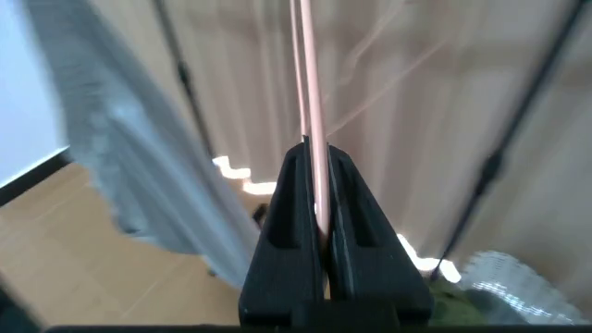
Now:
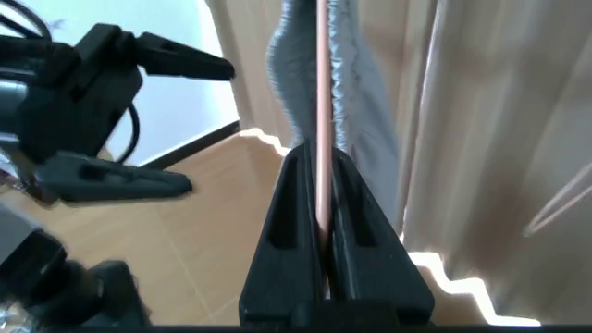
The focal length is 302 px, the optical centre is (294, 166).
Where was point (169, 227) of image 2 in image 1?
[60, 241]
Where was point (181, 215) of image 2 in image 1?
[72, 225]
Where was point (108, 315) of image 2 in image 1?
out of view
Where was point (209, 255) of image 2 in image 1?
[113, 258]
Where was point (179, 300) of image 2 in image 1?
[88, 310]
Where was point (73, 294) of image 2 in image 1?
out of view
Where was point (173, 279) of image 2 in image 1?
[76, 293]
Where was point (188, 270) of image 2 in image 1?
[92, 279]
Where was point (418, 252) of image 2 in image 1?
hidden
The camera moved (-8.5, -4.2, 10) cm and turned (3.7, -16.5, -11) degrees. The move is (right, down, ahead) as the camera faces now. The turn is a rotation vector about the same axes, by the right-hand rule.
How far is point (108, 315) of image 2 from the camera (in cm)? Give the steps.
In image 1: out of view, so can't triangulate
Estimated depth ≈ 45.5 cm
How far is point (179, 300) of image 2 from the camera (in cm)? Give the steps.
In image 1: (88, 310)
Lens distortion: small
Without the rotation = (88, 310) rotated by (-3.7, 16.5, 11) degrees = (172, 282)
Disparity in y = 282 - 300 = -18 px
Pixels from centre = 282 - 166 = 116 px
Depth = (focal length · move down - pixels from centre · move ahead) / disparity = (302 · (-4.2) - 116 · 10) / (-18) = (-1268.4 - 1160) / (-18) = -2428.4 / (-18) = 134.9 cm
